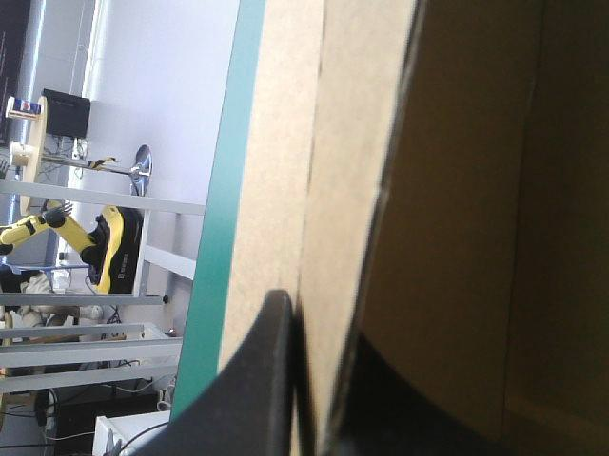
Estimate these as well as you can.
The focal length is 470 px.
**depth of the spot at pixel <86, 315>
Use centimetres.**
213.5 cm

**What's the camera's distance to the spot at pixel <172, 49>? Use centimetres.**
216.2 cm

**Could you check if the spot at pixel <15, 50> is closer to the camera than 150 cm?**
No

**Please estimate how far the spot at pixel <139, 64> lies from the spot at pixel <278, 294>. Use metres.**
2.626 m

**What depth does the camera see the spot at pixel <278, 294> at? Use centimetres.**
11.5 cm

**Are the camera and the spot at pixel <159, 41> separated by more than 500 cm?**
No

